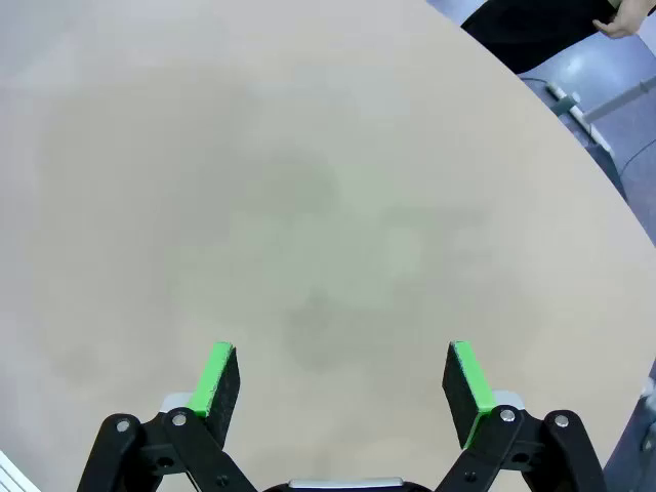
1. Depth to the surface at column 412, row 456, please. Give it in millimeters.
Roughly 260 millimeters
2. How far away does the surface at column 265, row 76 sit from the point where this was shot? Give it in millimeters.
Roughly 277 millimeters
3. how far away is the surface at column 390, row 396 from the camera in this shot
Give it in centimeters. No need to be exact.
Roughly 26 centimeters
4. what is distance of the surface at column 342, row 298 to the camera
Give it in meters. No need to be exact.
Roughly 0.27 meters
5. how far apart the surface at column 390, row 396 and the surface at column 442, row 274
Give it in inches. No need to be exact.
Roughly 4 inches
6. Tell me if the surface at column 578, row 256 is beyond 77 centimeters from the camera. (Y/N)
N
